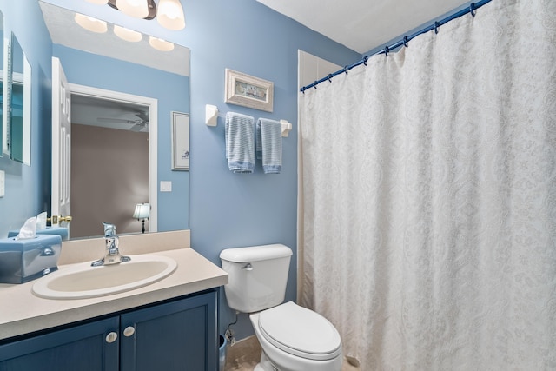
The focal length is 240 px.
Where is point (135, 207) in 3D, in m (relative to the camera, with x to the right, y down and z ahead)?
(-0.75, 0.11, 1.27)

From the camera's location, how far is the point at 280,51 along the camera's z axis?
5.76 feet

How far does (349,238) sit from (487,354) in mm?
772

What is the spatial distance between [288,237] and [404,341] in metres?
0.92

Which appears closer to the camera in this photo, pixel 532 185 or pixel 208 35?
pixel 532 185

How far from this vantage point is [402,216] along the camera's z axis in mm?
1261

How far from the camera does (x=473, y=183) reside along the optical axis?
1017 millimetres

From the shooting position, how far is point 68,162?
1119mm

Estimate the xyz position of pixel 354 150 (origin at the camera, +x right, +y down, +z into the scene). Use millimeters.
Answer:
(483, -221, 1533)

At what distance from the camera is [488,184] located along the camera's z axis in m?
0.97

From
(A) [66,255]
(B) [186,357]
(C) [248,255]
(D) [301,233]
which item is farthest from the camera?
(D) [301,233]

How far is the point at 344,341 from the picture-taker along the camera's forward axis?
5.13 feet

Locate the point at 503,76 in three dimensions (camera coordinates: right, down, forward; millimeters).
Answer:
(874, -421, 936)

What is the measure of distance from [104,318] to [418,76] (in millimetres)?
1608

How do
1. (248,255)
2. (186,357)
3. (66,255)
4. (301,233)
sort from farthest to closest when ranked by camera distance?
(301,233), (248,255), (66,255), (186,357)

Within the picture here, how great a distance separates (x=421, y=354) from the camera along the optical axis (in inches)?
44.7

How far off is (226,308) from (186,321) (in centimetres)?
68

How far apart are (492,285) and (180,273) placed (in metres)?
1.26

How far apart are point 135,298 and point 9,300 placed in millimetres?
349

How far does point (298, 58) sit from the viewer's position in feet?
6.04

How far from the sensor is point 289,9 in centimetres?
171

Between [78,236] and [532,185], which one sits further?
[78,236]

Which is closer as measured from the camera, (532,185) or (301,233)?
(532,185)
